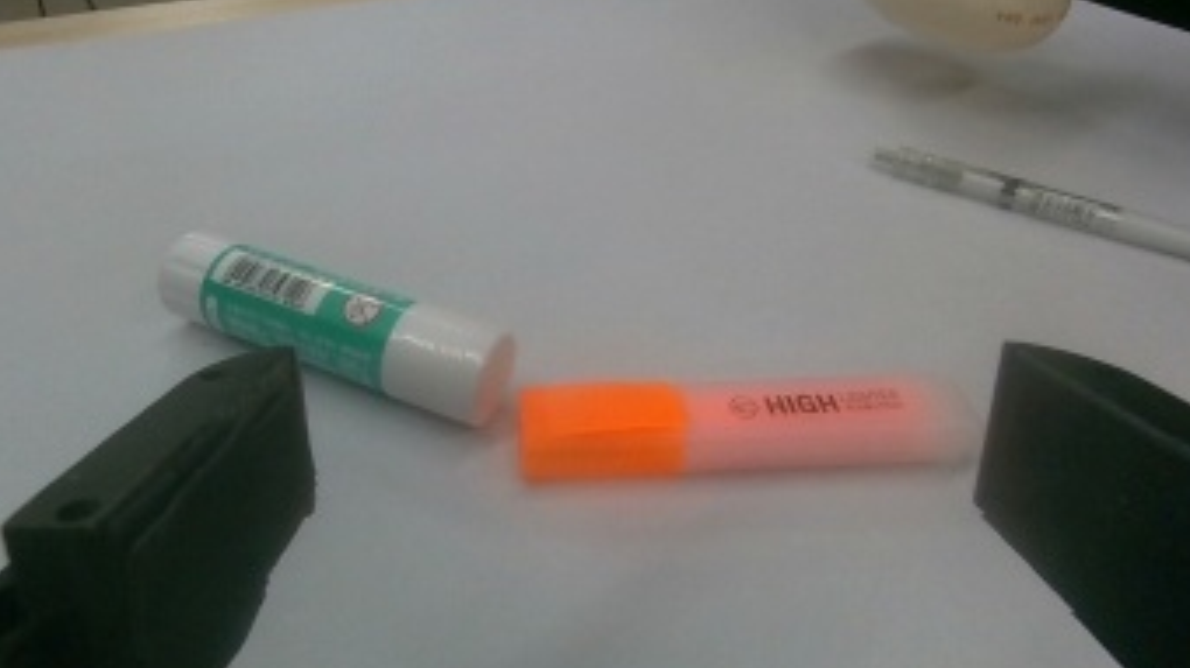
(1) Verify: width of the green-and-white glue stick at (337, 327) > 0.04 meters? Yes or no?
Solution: No
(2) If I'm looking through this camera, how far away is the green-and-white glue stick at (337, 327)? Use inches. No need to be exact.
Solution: 7 inches
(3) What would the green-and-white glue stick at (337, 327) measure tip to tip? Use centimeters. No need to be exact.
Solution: 10 centimeters
